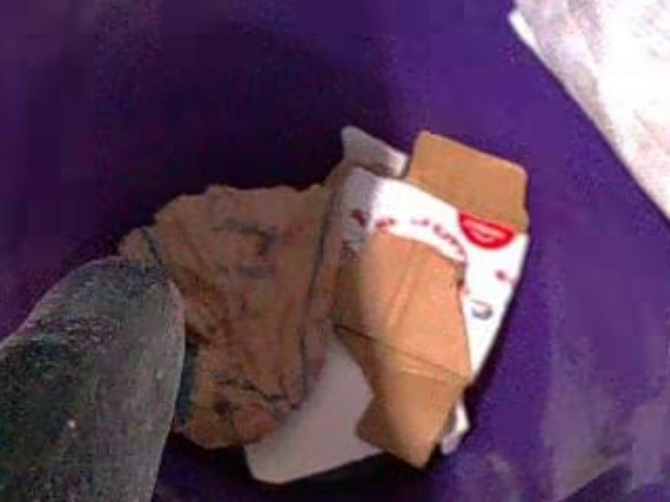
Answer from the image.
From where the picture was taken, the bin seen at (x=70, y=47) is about 31 centimeters away.
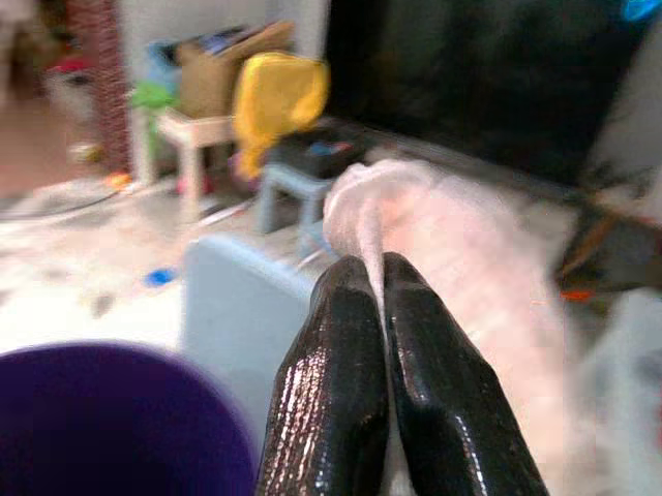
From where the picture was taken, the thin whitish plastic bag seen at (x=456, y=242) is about 12 centimeters away.
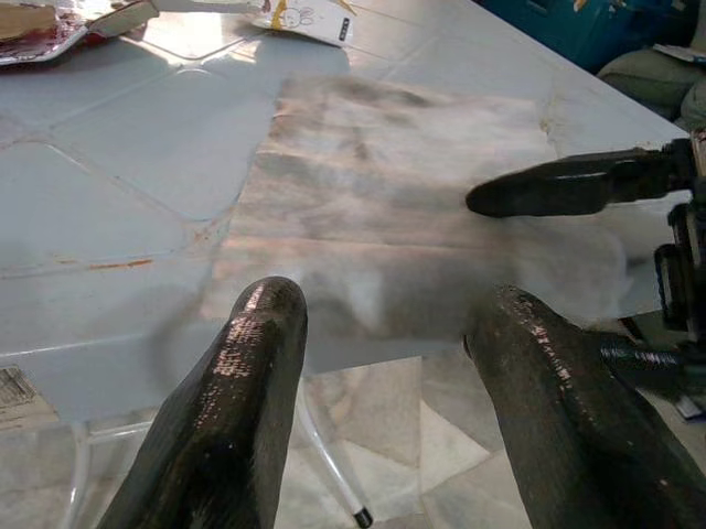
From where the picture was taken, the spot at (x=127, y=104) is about 24 centimeters away.
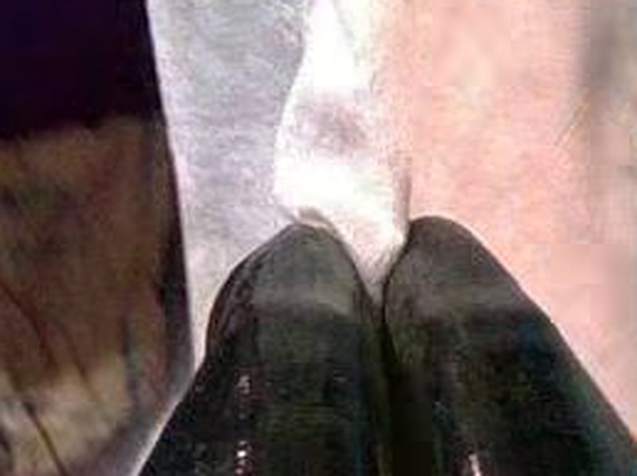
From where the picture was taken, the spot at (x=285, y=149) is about 10 centimeters away.
